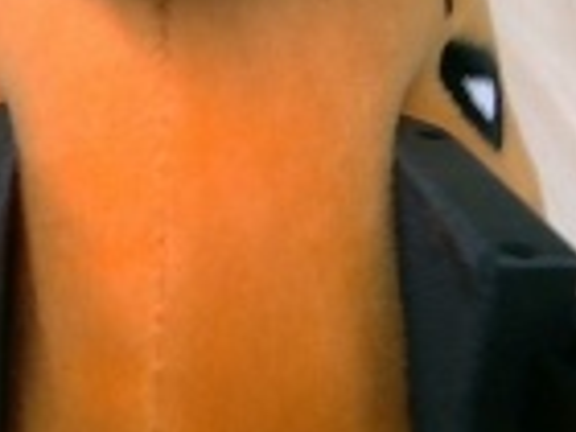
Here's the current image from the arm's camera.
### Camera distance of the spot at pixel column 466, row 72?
approx. 12 centimeters

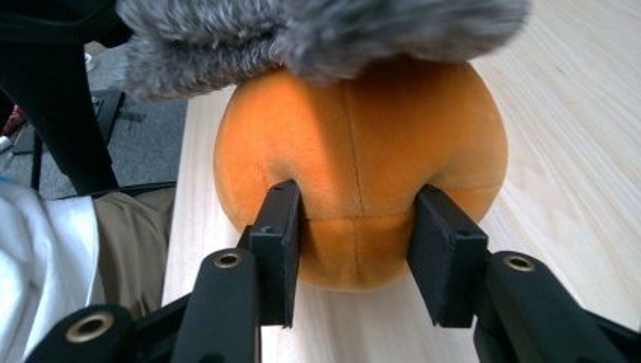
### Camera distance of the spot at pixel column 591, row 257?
approx. 20 centimeters

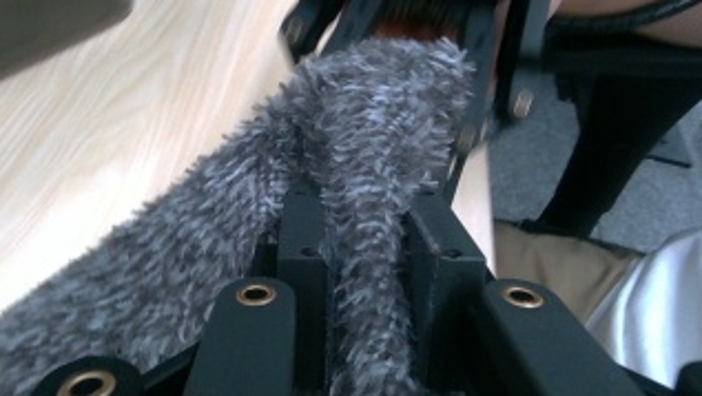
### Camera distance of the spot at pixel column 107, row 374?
approx. 6 centimeters

